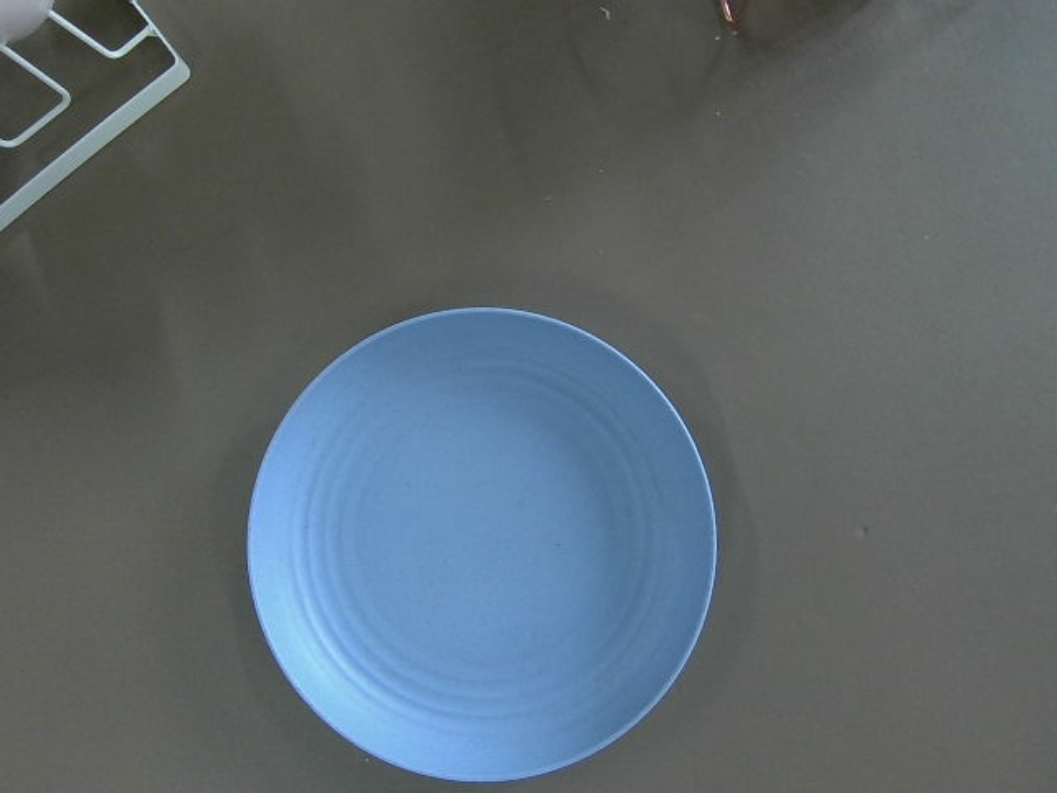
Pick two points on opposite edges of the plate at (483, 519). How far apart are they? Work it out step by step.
Physical size ≈ 22.9 cm
Opposite edges: (248, 544), (715, 544)
Size in the image = 715 - 248 = 467 px
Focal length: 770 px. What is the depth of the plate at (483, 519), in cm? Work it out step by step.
Distance from the camera = focal length * physical size / size in the image = 770 * 22.9 / 467 = 37.8 cm
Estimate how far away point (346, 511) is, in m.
0.39
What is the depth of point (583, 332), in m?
0.38
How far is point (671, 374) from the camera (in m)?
0.40
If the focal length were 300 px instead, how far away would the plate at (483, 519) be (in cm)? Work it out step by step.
Distance from the camera = focal length * physical size / size in the image = 300 * 22.9 / 467 = 14.7 cm
